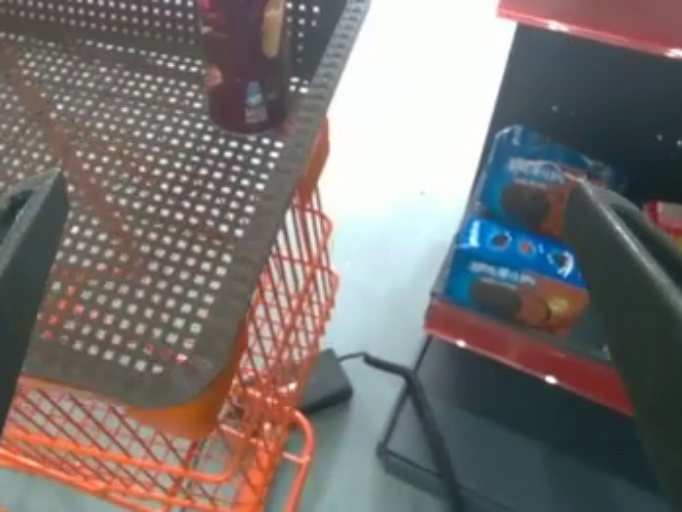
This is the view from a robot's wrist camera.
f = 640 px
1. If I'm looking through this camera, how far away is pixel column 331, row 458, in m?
1.058
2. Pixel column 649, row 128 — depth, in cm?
75.2
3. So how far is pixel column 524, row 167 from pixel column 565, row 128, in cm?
13.0
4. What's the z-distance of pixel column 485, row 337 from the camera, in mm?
726
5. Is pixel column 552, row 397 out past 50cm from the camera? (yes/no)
yes
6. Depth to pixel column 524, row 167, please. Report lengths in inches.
28.6
